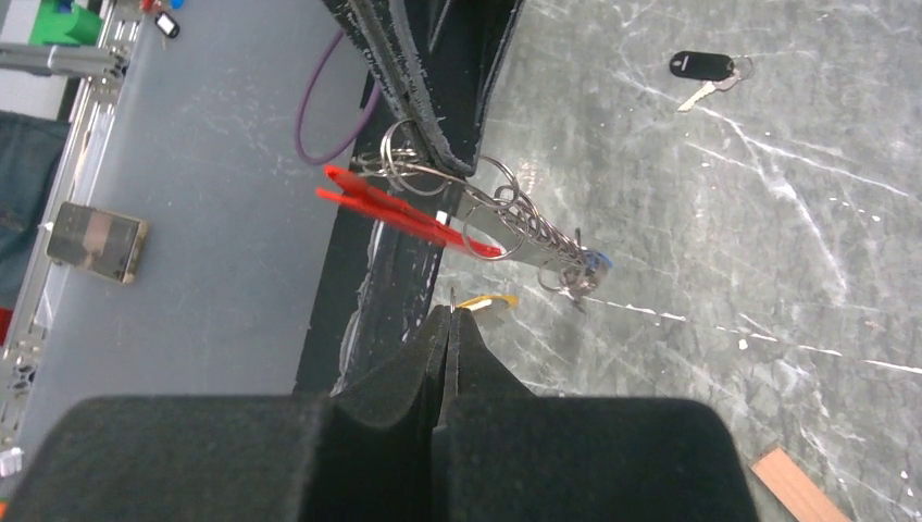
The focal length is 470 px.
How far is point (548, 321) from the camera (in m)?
0.400
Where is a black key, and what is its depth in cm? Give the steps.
Position in the image: (699, 65)
Edges: (670, 63), (732, 69)
Apparent span = √((732 - 670)² + (69 - 63)²) = 62 px
True span ≈ 4.9 cm
Depth = focal length × true span / apparent span = 470 × 4.9 / 62 = 37.1 cm
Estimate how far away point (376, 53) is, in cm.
13.8
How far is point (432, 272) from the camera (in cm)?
44.0
